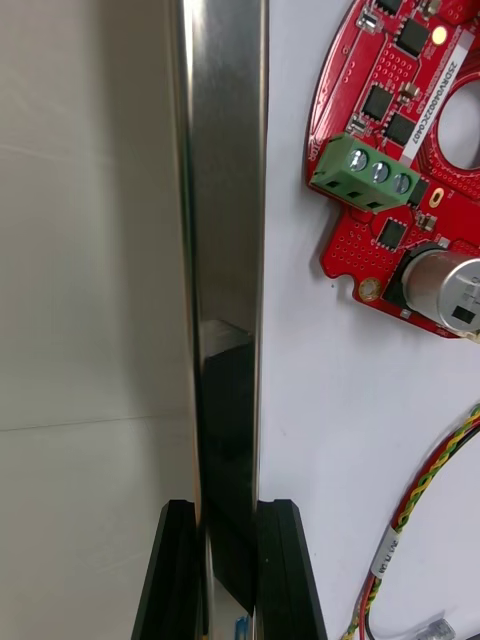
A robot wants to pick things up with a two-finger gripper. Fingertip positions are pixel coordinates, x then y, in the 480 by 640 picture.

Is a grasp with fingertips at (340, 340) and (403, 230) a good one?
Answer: No

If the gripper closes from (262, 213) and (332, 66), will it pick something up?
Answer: No

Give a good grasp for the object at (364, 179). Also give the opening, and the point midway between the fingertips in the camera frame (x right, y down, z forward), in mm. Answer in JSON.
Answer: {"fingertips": [[321, 239], [392, 111]], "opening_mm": 35, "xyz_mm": [32, -37, 102]}

